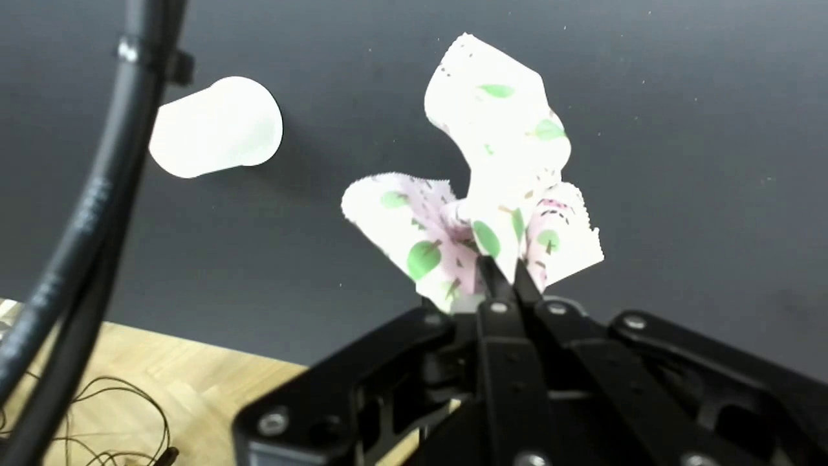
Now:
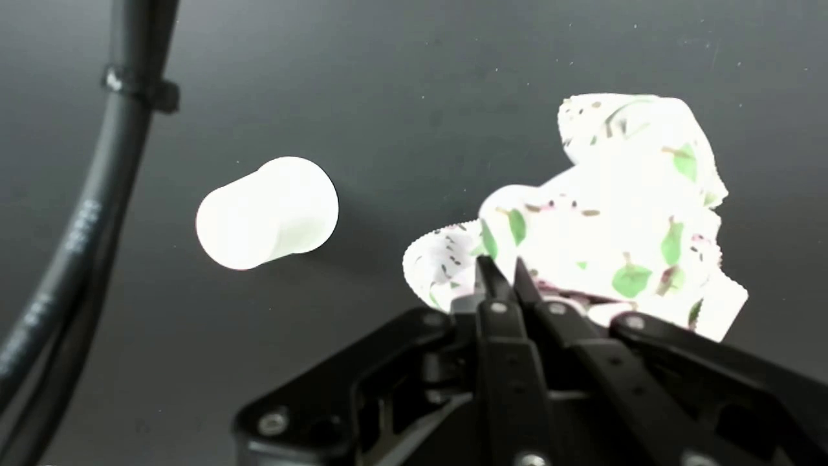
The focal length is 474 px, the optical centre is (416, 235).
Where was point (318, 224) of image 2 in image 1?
[264, 140]
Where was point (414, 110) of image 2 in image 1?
[360, 55]
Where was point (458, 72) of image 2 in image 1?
[403, 28]
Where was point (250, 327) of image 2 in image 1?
[197, 219]
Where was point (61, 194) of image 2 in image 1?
[30, 69]
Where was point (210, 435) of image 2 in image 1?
[157, 302]
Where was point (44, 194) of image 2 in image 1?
[13, 66]
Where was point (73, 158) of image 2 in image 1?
[42, 38]
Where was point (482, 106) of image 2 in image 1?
[421, 64]
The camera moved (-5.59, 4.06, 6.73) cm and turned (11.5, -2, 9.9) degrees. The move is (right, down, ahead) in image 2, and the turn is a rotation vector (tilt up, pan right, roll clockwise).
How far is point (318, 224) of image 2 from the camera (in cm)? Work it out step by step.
In image 1: (264, 140)
Lens distortion: small
Corrected for the turn = (264, 140) rotated by (-11.5, 2, -9.9) degrees = (278, 262)
Shift in x = 278 - 318 = -40 px
Pixels from centre = 278 - 416 = -138 px
Depth = (focal length * move right - pixels from centre * move ahead) / shift = (474 * (-5.59) - (-138) * 6.73) / (-40) = (-2649.66 - (-928.74)) / (-40) = -1720.92 / (-40) = 43.0 cm
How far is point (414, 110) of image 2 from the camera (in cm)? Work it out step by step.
In image 1: (360, 55)
Lens distortion: small
Corrected for the turn = (360, 55) rotated by (-11.5, 2, -9.9) degrees = (359, 168)
Shift in y = 168 - 110 = 58 px
Pixels from centre = 168 - 235 = -67 px
Depth = (focal length * move down - pixels from centre * move ahead) / shift = (474 * 4.06 - (-67) * 6.73) / 58 = (1924.44 - (-450.91)) / 58 = 2375.35 / 58 = 41.0 cm
